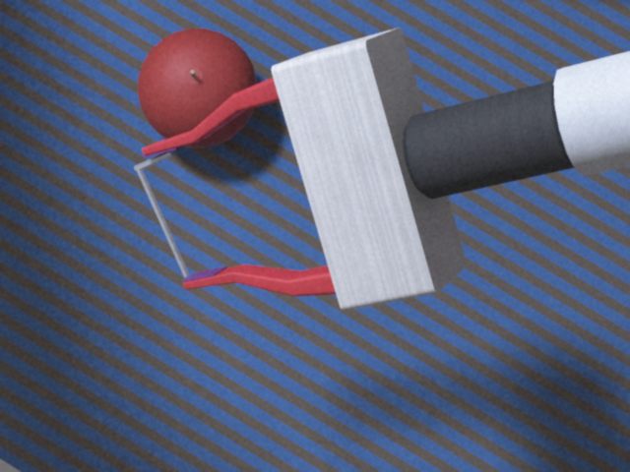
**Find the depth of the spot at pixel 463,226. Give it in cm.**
100.2

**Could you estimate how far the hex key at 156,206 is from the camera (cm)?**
77.4

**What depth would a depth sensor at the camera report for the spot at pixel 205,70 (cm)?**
94.2

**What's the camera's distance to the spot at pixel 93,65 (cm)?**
101.4

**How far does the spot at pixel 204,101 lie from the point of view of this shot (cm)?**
94.2

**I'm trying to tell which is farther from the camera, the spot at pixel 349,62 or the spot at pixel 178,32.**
spot at pixel 178,32

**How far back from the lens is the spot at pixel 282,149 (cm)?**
100.8

